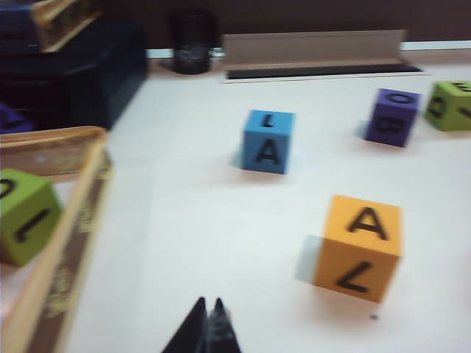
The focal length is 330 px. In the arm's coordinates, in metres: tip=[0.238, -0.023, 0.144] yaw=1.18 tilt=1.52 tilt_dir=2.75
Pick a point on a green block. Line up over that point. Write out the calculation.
Green block: at (22, 218)
Spot straight below the gripper: below the image
Offset right in the image ≈ -0.158 m
Offset up in the image ≈ 0.135 m
Image right, in the arm's axes = (cos(yaw), sin(yaw)) = (cos(1.18), sin(1.18)) = (0.381, 0.925)
Image up, in the arm's axes = (-sin(yaw), cos(yaw)) = (-0.925, 0.381)
Move = offset right × image right + offset up × image up = -0.158 × (0.381, 0.925) + 0.135 × (-0.925, 0.381) = (-0.185, -0.095) m
Goal = tip + move = (0.238, -0.023) + (-0.185, -0.095) = (0.053, -0.118) m
Length of the move = √((-0.185)² + (-0.095)²) = 0.208 m
Lined up before the move (within 0.02 m)? 0.208 ≥ 0.02, so no
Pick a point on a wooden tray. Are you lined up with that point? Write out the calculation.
Wooden tray: at (66, 212)
Spot straight below the gripper: below the image
Offset right in the image ≈ -0.123 m
Offset up in the image ≈ 0.132 m
Image right, in the arm's axes = (cos(yaw), sin(yaw)) = (cos(1.18), sin(1.18)) = (0.381, 0.925)
Image up, in the arm's axes = (-sin(yaw), cos(yaw)) = (-0.925, 0.381)
Move = offset right × image right + offset up × image up = -0.123 × (0.381, 0.925) + 0.132 × (-0.925, 0.381) = (-0.169, -0.063) m
Goal = tip + move = (0.238, -0.023) + (-0.169, -0.063) = (0.069, -0.086) m
Length of the move = √((-0.169)² + (-0.063)²) = 0.180 m
Lined up (within 0.02 m)? 0.180 ≥ 0.02, so no
